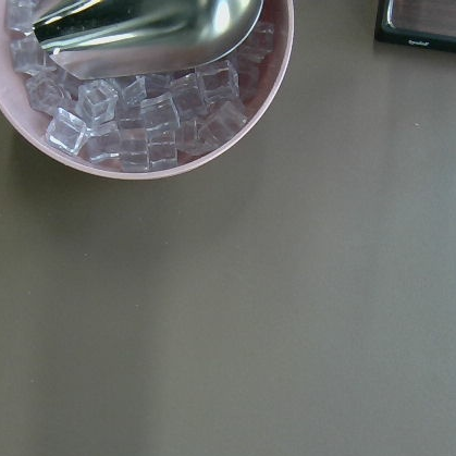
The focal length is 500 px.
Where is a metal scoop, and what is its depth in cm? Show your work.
Location: (150, 28)
Endpoints: (37, 39), (244, 39)
Apparent size = 244 − 37 = 207 px
Actual size ≈ 13.2 cm
Depth = focal length × actual size ÷ apparent size = 500 × 13.2 ÷ 207 = 31.9 cm
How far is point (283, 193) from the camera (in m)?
0.400
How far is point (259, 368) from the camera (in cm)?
39.3
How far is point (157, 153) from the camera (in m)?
0.350
